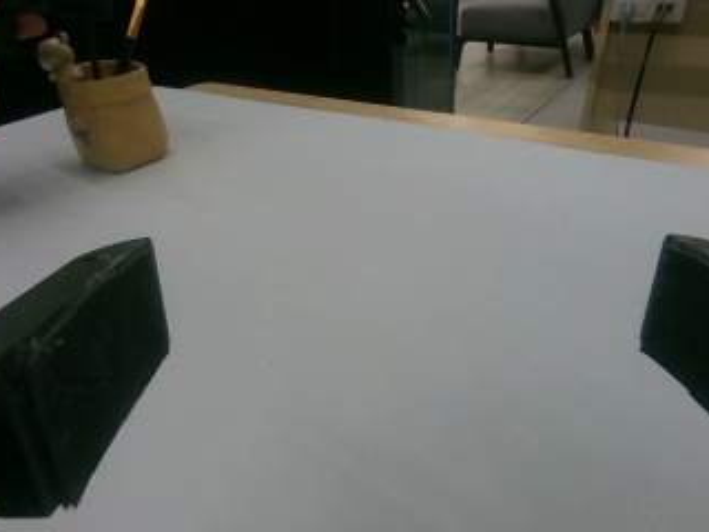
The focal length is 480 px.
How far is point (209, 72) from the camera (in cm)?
137.5
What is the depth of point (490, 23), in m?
3.14
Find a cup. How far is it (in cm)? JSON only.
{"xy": [116, 127], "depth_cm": 39.3}
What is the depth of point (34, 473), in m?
0.06
